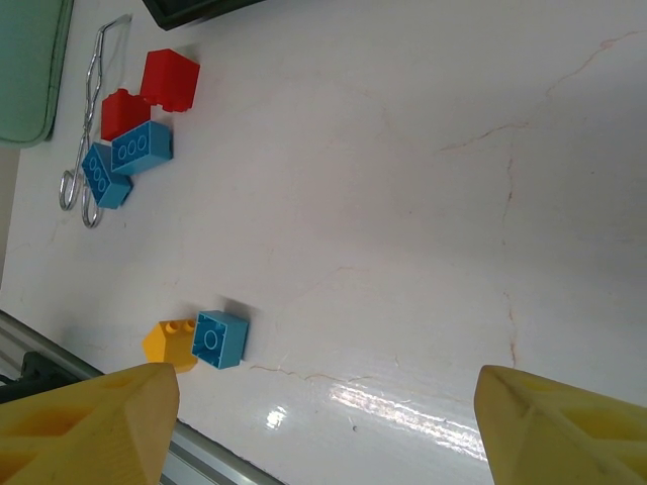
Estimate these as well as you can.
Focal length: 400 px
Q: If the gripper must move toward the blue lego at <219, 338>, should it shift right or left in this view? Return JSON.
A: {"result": "left"}
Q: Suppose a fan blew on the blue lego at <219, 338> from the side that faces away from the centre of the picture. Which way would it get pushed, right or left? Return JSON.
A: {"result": "right"}
